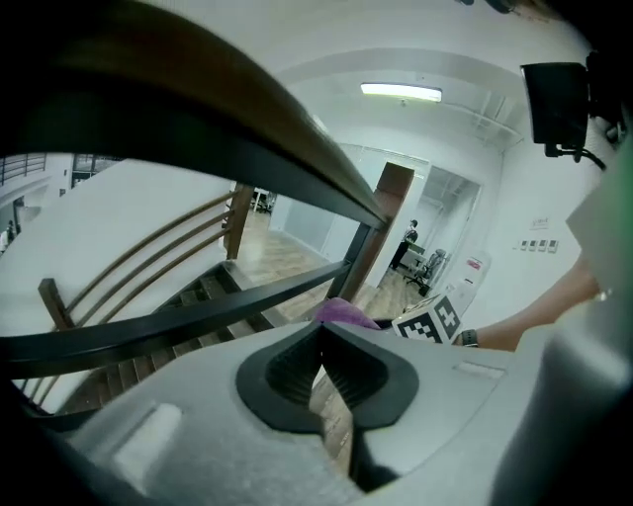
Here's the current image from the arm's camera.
Input: Which one's nearer, the point at 387,204 or the point at 348,142?
Output: The point at 387,204 is the nearer one.
Input: Let me know whether the point at 316,215 is farther from the camera than 2 metres.
Output: yes
Input: How far away from the viewer does the point at 301,267 sit?
Output: The camera is 2.22 metres from the point at 301,267.
Input: Answer this for the image: the point at 439,335 closer to the camera than the point at 390,126?
Output: yes
Input: Is the gap between the camera and the point at 347,112 smaller than 5 metres?
Output: yes
Input: How distant is the point at 347,112 from the point at 301,267?
Output: They're about 3.29 metres apart.
